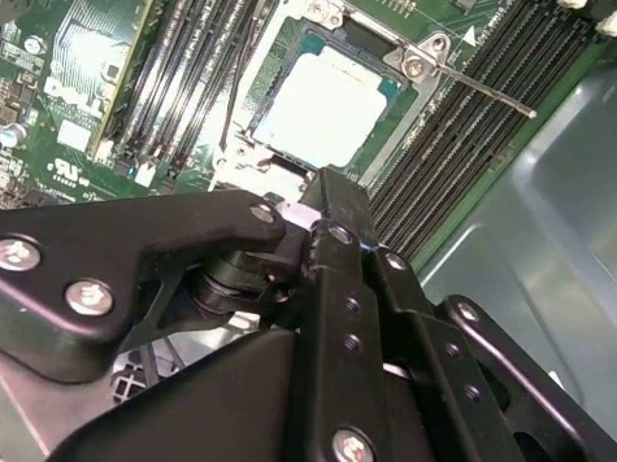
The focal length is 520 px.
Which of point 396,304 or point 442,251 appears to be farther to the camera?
point 442,251

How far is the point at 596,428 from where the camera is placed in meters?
0.100

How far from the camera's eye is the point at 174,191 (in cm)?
25.3

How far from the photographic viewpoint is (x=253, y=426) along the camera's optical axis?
0.227 ft

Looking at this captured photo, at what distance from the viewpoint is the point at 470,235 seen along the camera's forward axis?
0.255 meters

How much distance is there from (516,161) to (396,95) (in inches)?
2.69

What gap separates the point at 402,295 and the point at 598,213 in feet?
0.375

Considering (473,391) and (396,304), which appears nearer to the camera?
(473,391)

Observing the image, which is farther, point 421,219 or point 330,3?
point 421,219

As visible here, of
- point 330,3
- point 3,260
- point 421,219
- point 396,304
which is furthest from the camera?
point 421,219

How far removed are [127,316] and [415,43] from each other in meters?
0.185

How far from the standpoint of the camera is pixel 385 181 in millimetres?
249

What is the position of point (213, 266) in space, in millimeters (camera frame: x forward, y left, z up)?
(108, 20, -7)

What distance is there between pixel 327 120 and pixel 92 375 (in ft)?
0.570

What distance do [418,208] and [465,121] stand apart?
4.7 cm

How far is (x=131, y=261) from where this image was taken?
81 millimetres

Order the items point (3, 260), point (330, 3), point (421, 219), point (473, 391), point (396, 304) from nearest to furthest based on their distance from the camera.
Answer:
point (3, 260) → point (473, 391) → point (396, 304) → point (330, 3) → point (421, 219)

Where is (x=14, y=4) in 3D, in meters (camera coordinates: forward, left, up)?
(0.173, 0.101, 0.078)

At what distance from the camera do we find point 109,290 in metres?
0.073

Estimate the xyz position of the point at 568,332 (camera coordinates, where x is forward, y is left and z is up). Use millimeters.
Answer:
(177, -89, -35)

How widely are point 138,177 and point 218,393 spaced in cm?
17.7

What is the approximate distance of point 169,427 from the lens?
63mm

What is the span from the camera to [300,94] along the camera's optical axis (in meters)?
0.219
